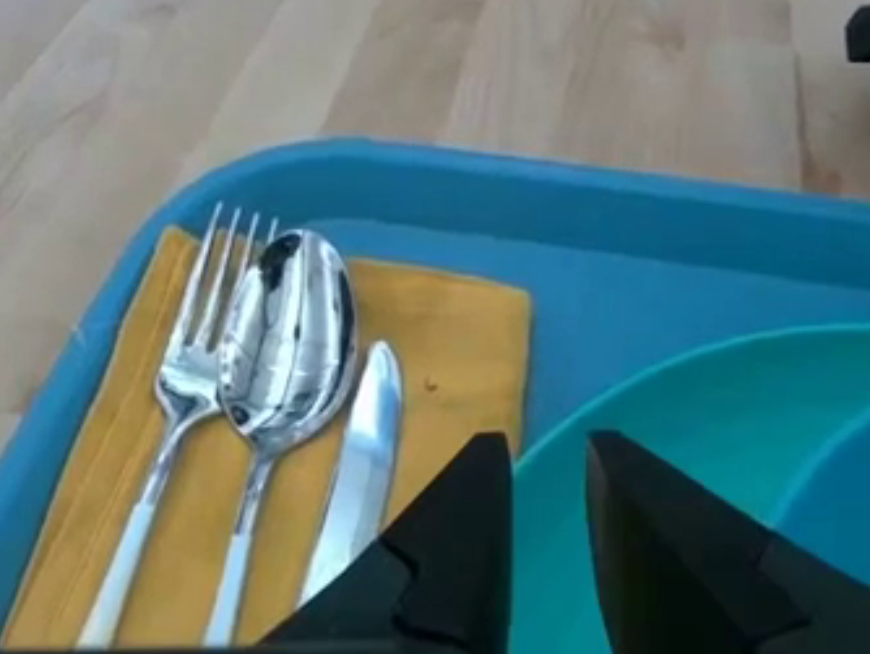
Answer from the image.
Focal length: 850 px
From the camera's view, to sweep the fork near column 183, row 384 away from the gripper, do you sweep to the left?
yes

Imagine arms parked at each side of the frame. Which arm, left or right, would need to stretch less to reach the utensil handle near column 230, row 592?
left

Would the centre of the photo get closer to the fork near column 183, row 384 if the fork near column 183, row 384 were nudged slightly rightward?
yes

